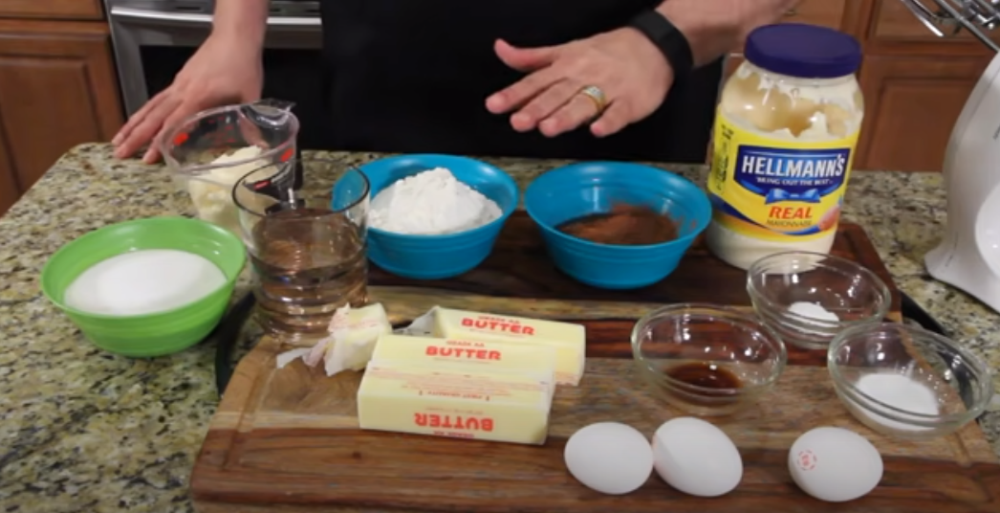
Can I get the width of the hellmann's mayonnaise jar at column 784, row 144? Roughly is fine. Use a full sentence. The physical width of the hellmann's mayonnaise jar at column 784, row 144 comes out to 100 millimeters.
Which is closer to where the photo was taken from, the blue plastic bowl at column 600, row 198 or the stick of butter at column 454, row 404? Use a full sentence. Comparing how far the blue plastic bowl at column 600, row 198 and the stick of butter at column 454, row 404 are from the camera, the nearer is the stick of butter.
How much distance separates the camera from the green plastic bowl at column 156, row 323? Roughly is fine. Use a full sentence. The distance from the camera to the green plastic bowl at column 156, row 323 is 917 millimeters.
Tell me the actual length of the green plastic bowl at column 156, row 323. Roughly is fine. Use a full sentence. The actual length of the green plastic bowl at column 156, row 323 is close to 137 millimeters.
Determine the length of the blue plastic bowl at column 600, row 198. Roughly is fine. Use a full sentence. The maximum extent of the blue plastic bowl at column 600, row 198 is roughly 138 millimeters.
Length of the hellmann's mayonnaise jar at column 784, row 144 (longest side)? Roughly is fine. Use a full sentence. Measured along its longest side, the hellmann's mayonnaise jar at column 784, row 144 is about 180 millimeters.
